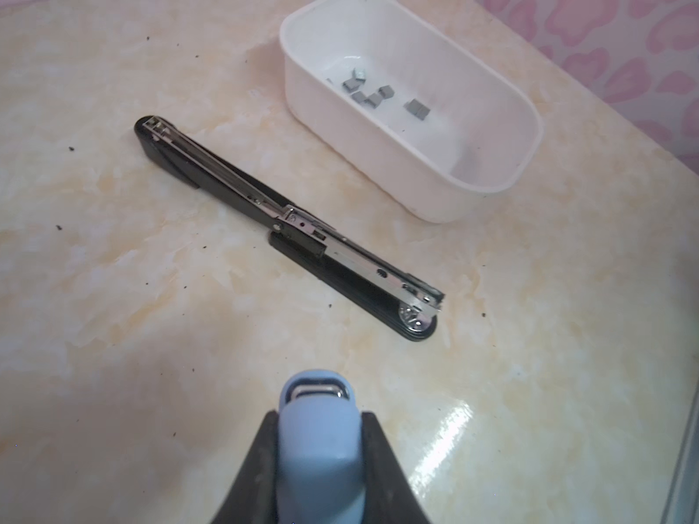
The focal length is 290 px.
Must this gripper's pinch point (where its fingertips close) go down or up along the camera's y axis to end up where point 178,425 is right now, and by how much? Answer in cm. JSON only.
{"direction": "down", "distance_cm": 4.6}

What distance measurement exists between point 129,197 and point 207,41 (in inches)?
8.24

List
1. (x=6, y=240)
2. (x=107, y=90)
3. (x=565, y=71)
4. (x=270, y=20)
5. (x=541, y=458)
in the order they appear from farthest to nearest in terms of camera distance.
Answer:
(x=565, y=71)
(x=270, y=20)
(x=107, y=90)
(x=541, y=458)
(x=6, y=240)

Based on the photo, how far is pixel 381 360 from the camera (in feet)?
0.755

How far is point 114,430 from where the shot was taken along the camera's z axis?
16.4 centimetres

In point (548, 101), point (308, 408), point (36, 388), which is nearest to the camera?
point (308, 408)

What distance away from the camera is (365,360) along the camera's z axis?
0.226 m

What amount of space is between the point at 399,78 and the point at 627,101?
16.73 inches

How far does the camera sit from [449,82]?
335 mm

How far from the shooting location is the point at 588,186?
393 mm

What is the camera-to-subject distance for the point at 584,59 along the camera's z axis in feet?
1.744

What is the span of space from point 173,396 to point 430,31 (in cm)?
39.0

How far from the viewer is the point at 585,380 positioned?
0.906 feet

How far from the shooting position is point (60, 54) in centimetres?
25.8

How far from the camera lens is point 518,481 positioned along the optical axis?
225 millimetres

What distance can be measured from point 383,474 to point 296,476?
0.79 inches

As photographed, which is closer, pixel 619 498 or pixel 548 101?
pixel 619 498

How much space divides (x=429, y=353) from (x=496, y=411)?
2.51 inches

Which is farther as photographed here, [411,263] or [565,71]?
[565,71]

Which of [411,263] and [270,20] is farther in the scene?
[270,20]

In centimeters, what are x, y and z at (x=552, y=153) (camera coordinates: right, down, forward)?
(25.4, -12.9, 40.1)

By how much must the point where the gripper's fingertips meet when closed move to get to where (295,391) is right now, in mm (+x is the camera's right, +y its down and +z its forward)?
(-9, -7, 11)

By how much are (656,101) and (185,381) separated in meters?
0.732

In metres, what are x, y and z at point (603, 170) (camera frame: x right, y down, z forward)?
(0.323, -0.110, 0.414)

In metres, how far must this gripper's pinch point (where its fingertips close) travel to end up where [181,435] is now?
0.134

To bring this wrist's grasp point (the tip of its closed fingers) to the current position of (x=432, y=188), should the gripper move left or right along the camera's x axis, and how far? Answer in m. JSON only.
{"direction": "right", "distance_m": 0.078}

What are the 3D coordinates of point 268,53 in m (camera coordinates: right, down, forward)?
(-0.097, -0.230, 0.336)
